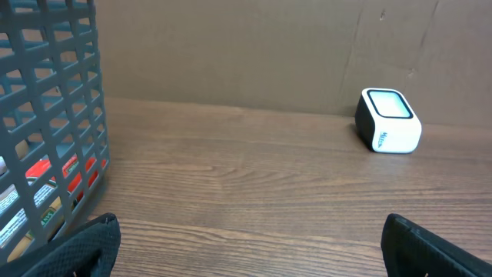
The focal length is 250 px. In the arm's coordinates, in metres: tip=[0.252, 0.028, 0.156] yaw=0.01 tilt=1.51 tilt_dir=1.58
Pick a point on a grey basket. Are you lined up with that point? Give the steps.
Grey basket: at (44, 118)
Where the gripper would land, going straight down: below the picture
Offset right in the picture ~ -0.157 m
Offset up in the picture ~ 0.109 m
Picture right, in the arm's axes = (cos(yaw), sin(yaw)) = (cos(0.01), sin(0.01)) = (1.000, 0.010)
Picture up, in the arm's axes = (-sin(yaw), cos(yaw)) = (-0.010, 1.000)
Move = offset right * picture right + offset up * picture up = -0.157 * (1.000, 0.010) + 0.109 * (-0.010, 1.000) = (-0.158, 0.107) m
New position = tip + move = (0.252, 0.028) + (-0.158, 0.107) = (0.094, 0.135) m
Distance to move = sqrt((-0.158)**2 + 0.107**2) = 0.191 m
Lined up (within 0.02 m)? 0.191 >= 0.02, so no
